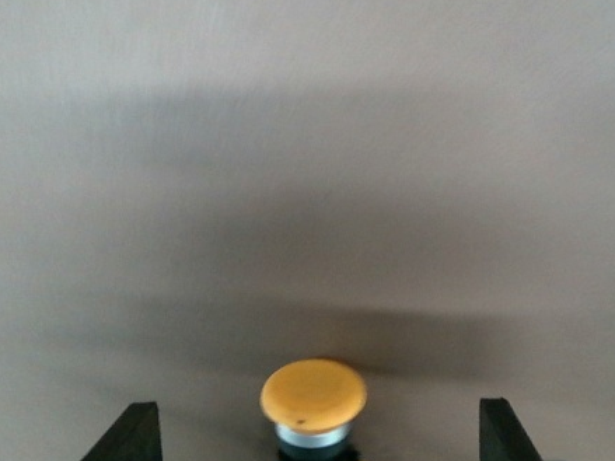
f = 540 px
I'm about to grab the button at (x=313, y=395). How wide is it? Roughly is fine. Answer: Around 4 cm
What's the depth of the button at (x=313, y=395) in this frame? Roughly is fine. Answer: Around 20 cm
